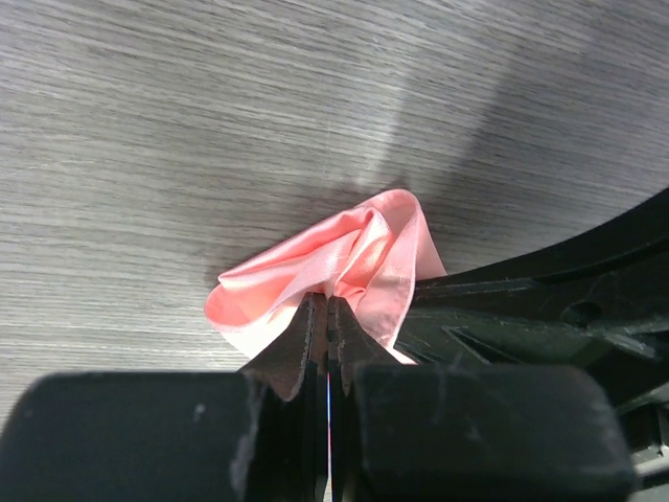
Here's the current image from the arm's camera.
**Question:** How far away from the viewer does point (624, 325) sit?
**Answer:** About 9.8cm

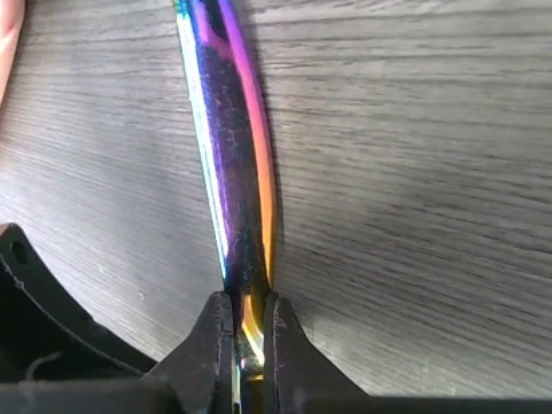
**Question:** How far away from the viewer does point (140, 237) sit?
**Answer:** About 20.2cm

